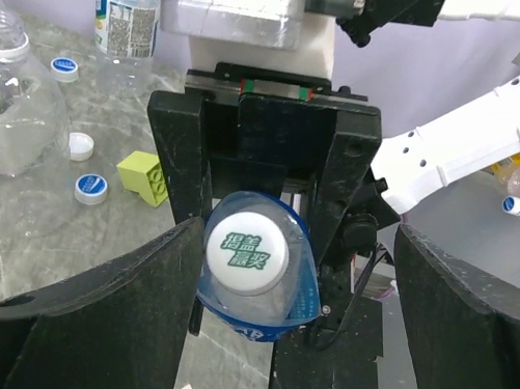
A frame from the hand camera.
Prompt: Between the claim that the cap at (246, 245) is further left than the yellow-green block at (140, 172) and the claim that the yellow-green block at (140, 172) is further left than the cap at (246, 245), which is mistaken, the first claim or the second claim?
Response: The first claim.

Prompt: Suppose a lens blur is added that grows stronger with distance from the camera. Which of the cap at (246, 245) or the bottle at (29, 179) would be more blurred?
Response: The bottle.

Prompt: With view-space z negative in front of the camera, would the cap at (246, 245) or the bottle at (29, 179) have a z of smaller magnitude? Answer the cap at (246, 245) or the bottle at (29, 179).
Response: The cap.

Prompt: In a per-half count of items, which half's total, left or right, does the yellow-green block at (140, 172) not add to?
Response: Right.

